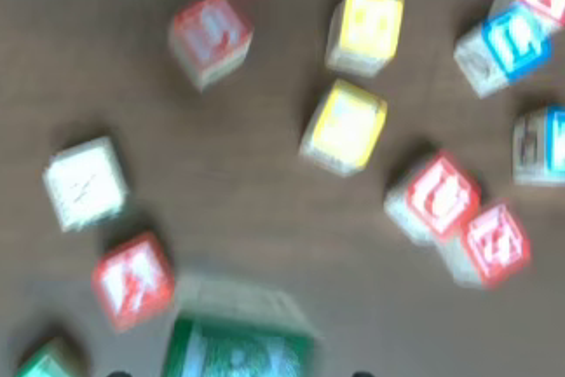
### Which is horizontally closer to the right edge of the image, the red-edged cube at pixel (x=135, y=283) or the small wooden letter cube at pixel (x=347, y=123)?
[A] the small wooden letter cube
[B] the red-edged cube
A

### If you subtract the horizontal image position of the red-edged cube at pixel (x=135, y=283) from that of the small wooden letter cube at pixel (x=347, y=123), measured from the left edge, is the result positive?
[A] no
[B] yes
B

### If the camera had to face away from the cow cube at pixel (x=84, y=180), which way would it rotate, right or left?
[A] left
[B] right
B

